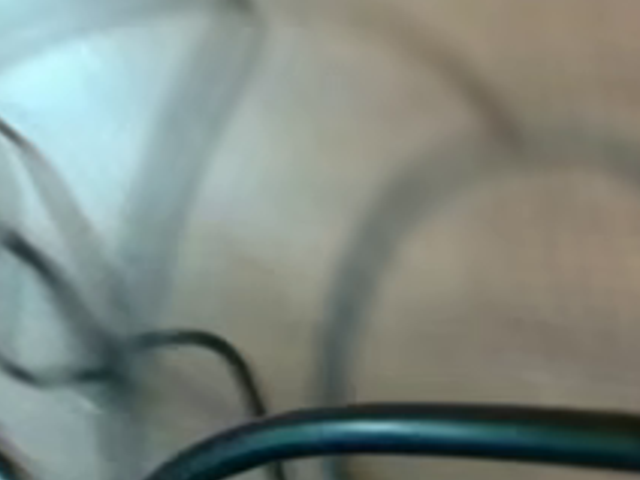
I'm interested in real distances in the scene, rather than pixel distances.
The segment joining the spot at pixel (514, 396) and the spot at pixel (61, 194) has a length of 14.7 cm.
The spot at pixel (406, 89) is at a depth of 27.5 cm.
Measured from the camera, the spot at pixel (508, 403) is 27.0 cm away.
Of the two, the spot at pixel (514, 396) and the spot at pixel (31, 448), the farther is the spot at pixel (31, 448).
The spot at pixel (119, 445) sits 30.5 cm from the camera.
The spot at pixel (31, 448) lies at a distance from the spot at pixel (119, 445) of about 3.3 cm.
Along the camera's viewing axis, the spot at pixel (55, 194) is 30.9 cm out.
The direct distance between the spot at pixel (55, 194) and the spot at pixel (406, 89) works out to 11.6 cm.
